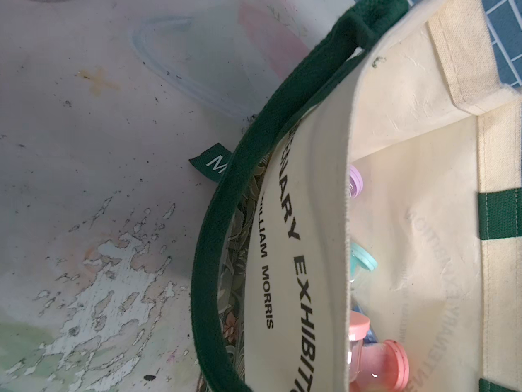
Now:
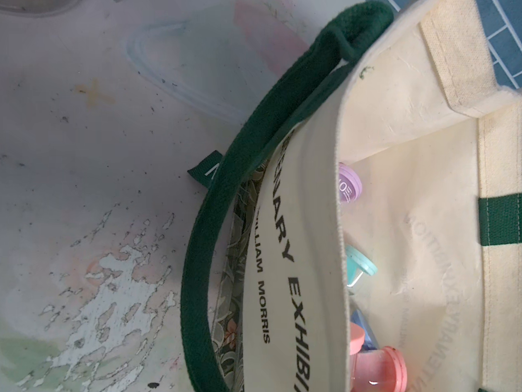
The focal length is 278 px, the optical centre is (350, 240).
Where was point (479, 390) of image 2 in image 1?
[480, 380]
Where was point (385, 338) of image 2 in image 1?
[385, 333]
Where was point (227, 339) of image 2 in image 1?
[226, 332]
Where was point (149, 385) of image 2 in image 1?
[145, 377]
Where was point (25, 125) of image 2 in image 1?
[28, 107]
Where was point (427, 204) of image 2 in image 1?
[427, 200]
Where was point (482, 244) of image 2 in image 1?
[481, 238]
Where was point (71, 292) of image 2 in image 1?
[67, 278]
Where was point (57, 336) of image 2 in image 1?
[51, 323]
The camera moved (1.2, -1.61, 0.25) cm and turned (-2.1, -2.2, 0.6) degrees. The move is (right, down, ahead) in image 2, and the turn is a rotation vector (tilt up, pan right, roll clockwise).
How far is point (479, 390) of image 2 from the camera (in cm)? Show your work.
In image 1: (480, 380)
Lens distortion: small, but non-square pixels can throw off triangulation
Depth ≈ 24.1 cm
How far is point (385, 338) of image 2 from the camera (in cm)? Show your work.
In image 1: (385, 333)
Lens distortion: small, but non-square pixels can throw off triangulation
Depth ≈ 30.3 cm
